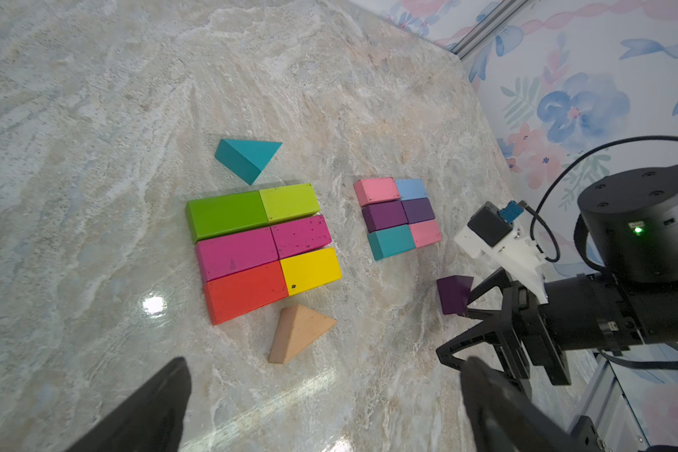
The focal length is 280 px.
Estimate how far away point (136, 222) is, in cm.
20.9
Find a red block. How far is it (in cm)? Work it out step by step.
Location: (250, 289)
Edge pixels: (207, 304), (284, 280)
Size in the image = sqrt((284 - 207)^2 + (304 - 280)^2) = 81 px
True size ≈ 6.0 cm
Depth = focal length * true size / size in the image = 280 * 6.0 / 81 = 20.7 cm
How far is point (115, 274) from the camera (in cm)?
19.2
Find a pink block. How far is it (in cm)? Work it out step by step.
Location: (301, 236)
Edge pixels: (297, 220), (306, 251)
Size in the image = sqrt((306 - 297)^2 + (251 - 220)^2) = 32 px
True size ≈ 2.9 cm
Depth = focal length * true size / size in the image = 280 * 2.9 / 32 = 25.4 cm
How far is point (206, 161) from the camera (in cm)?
25.5
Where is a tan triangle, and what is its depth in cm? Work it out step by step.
Location: (304, 324)
Edge pixels: (281, 312), (306, 346)
Size in the image = sqrt((306 - 281)^2 + (346 - 312)^2) = 42 px
True size ≈ 3.4 cm
Depth = focal length * true size / size in the image = 280 * 3.4 / 42 = 22.7 cm
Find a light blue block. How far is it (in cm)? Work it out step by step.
Location: (244, 157)
Edge pixels: (233, 139), (266, 164)
Size in the image = sqrt((266 - 233)^2 + (164 - 139)^2) = 41 px
True size ≈ 3.4 cm
Depth = focal length * true size / size in the image = 280 * 3.4 / 41 = 23.2 cm
